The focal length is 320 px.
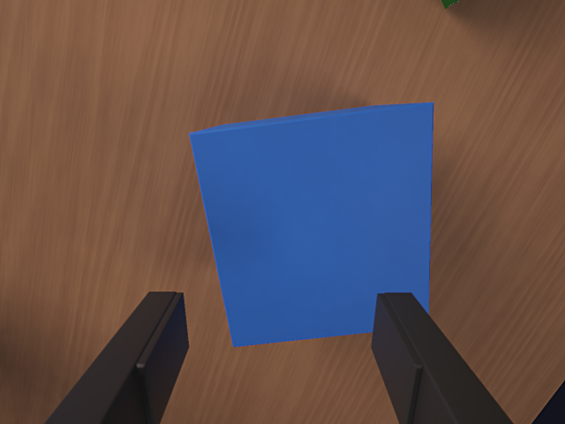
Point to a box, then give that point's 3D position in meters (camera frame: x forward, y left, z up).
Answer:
(318,217), at (0.143, -0.016, -0.003)

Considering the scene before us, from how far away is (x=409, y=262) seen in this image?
0.150m

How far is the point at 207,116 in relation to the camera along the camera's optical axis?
21.0cm

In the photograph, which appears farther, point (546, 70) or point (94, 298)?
point (94, 298)

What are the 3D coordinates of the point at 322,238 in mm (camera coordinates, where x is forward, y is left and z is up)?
(146, -19, -12)

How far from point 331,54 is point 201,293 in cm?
19.6

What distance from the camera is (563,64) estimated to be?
20.2 centimetres

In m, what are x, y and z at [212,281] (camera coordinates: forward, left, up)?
(0.248, 0.055, -0.054)

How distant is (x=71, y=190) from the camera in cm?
22.5

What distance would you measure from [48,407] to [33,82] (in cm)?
27.7

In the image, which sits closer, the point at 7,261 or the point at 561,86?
the point at 561,86

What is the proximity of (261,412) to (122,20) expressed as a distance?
324 mm

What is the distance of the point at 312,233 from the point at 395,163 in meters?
0.047

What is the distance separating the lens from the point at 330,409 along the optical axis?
28.9cm

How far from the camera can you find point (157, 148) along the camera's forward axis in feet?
0.710

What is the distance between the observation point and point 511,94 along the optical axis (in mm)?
208

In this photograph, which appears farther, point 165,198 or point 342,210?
point 165,198

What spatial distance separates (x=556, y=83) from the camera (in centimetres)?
20.6
